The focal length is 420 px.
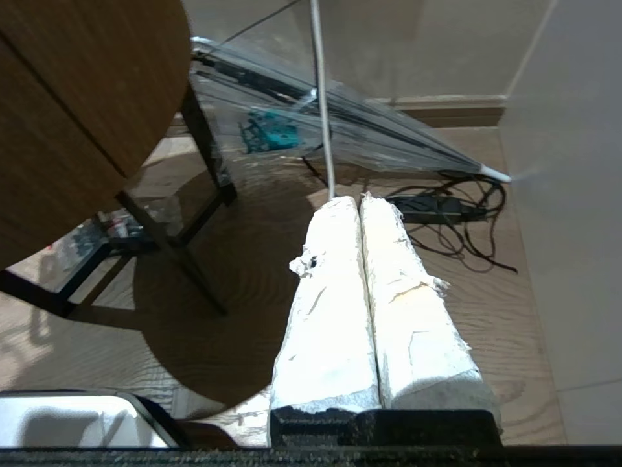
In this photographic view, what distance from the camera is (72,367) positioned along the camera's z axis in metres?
0.705

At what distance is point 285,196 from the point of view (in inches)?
32.17

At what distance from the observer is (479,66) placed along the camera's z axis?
72.6 cm

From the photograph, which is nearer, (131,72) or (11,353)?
(131,72)

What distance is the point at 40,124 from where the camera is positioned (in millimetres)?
245

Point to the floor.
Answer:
(455, 305)

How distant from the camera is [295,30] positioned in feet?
2.147

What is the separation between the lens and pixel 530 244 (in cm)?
71.0

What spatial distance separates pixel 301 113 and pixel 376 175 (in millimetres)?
208

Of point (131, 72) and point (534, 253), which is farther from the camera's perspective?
point (534, 253)

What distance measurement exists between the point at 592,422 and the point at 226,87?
28.82 inches

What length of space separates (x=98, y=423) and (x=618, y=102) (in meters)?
0.667

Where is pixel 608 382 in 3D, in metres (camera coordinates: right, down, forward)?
(0.372, 0.186, 0.507)

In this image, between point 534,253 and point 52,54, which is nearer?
point 52,54

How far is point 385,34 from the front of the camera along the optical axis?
0.666m

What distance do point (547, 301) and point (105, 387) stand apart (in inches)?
28.82

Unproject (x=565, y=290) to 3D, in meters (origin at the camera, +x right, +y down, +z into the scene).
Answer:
(0.374, 0.084, 0.601)

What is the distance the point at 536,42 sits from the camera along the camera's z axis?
2.172 feet
